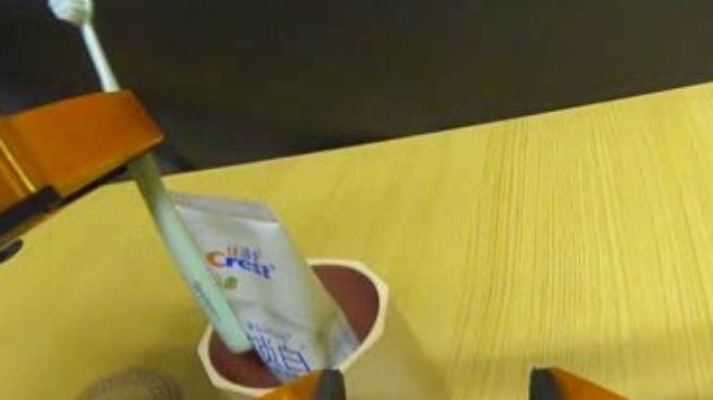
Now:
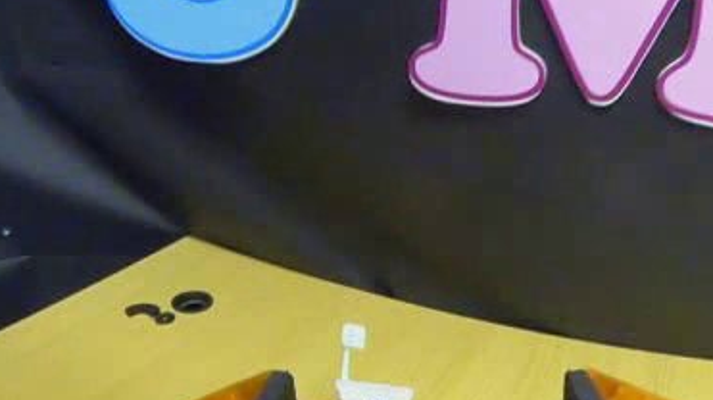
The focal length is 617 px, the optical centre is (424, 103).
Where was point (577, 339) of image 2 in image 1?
[396, 139]
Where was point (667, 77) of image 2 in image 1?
out of view
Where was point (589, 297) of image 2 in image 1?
[358, 76]
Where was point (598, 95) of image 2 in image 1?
out of view
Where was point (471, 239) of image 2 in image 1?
[193, 58]
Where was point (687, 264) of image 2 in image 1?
out of view
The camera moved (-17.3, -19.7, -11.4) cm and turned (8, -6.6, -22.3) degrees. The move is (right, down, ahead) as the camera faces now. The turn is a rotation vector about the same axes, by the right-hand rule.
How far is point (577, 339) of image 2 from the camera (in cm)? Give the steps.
Match in image 1: (396, 139)
Lens distortion: too large to triangulate
Depth ≈ 66.1 cm
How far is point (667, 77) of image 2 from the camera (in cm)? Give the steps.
Match in image 1: out of view, so can't triangulate
Depth ≈ 47.4 cm
